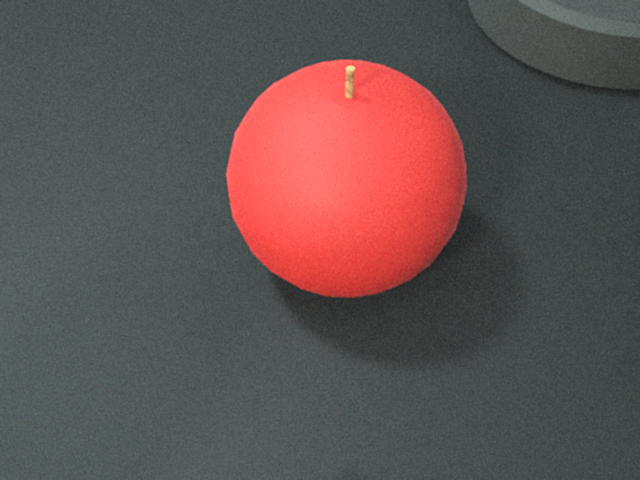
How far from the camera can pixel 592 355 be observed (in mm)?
265

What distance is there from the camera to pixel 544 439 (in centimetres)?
24.6

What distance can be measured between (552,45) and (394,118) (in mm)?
140

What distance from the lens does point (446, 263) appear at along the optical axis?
11.40 inches

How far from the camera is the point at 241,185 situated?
0.801 feet

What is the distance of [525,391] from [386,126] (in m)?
0.098

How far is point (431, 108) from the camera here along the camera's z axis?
244 mm

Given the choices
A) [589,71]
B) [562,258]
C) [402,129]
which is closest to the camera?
[402,129]

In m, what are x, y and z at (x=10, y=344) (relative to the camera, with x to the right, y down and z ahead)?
(-0.105, 0.035, 0.268)

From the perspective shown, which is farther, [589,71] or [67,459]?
[589,71]

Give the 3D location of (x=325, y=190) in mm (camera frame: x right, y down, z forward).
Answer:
(2, -14, 228)

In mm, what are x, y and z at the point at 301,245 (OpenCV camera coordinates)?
(-6, 2, 236)

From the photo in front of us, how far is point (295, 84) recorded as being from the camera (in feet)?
0.805

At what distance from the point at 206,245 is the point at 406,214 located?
0.304 ft

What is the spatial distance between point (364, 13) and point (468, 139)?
0.317 feet

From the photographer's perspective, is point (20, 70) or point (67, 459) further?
point (20, 70)

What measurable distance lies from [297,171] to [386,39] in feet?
0.543

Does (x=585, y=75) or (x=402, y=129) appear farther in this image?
(x=585, y=75)

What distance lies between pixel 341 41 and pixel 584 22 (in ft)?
0.358

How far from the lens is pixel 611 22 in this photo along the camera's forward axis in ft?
1.064

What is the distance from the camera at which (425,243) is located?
9.52 inches

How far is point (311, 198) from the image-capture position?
22.9 cm

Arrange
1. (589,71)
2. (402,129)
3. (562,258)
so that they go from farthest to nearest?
(589,71) → (562,258) → (402,129)
